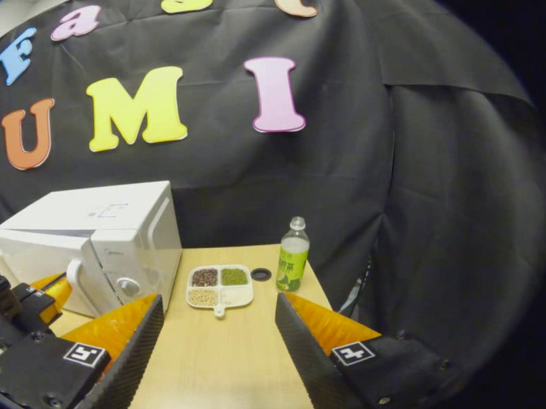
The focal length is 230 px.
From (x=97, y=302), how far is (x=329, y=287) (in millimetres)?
990

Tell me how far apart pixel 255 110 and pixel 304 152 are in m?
0.219

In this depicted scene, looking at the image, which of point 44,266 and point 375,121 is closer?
point 44,266

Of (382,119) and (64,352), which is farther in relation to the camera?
(382,119)

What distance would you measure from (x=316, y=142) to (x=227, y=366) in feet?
2.445

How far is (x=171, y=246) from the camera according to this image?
1.690ft

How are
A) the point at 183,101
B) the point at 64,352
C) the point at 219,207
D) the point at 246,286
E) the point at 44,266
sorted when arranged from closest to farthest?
the point at 64,352
the point at 44,266
the point at 246,286
the point at 183,101
the point at 219,207

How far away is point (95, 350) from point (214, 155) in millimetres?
697

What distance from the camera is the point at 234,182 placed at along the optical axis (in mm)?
735

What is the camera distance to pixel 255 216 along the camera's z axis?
79.4cm

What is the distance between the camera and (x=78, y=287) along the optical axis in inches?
9.36

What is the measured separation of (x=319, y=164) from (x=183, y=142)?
0.461 metres

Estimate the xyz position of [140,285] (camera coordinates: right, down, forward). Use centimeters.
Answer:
(-23.0, 16.8, 33.2)

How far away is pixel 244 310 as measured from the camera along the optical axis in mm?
453

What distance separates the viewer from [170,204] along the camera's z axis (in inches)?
21.71

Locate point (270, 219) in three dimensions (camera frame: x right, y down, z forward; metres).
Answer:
(-0.007, 0.060, 0.812)

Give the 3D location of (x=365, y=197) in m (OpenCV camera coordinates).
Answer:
(0.379, -0.033, 0.868)

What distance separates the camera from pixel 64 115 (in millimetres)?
482

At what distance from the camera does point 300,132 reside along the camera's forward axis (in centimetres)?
72.0

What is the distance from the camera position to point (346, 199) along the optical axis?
0.849 m

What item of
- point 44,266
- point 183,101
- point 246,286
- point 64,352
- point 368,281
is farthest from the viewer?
point 368,281

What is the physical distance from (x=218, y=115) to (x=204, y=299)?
0.599 m

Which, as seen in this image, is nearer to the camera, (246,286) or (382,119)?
(246,286)
